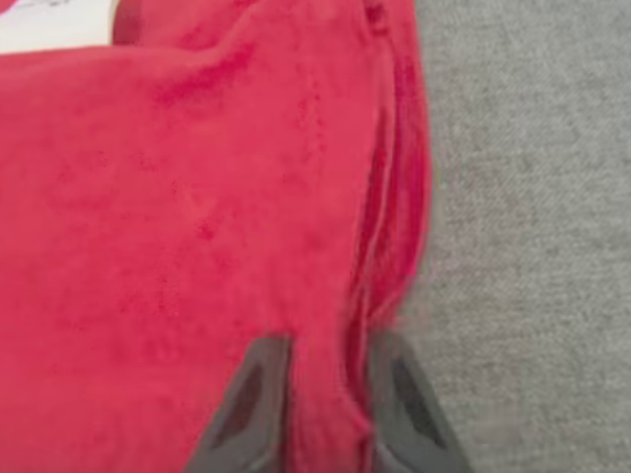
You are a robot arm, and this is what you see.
What depth does the camera see point (598, 16) at? 0.137 m
I want to know how far point (625, 259) is from point (333, 237). 0.048 m
From this vantage point, how far off is point (625, 259)? 0.103 m
What's the distance between point (94, 171) and point (134, 62)? 0.024 m
Depth check: is point (333, 237) in front of point (134, 62) from the camera's point of view? Write 1 for yes and 0 for no. 1
farther from camera: point (203, 41) or point (114, 349)? point (203, 41)
What's the depth of point (94, 171) in this frame? 0.129 m
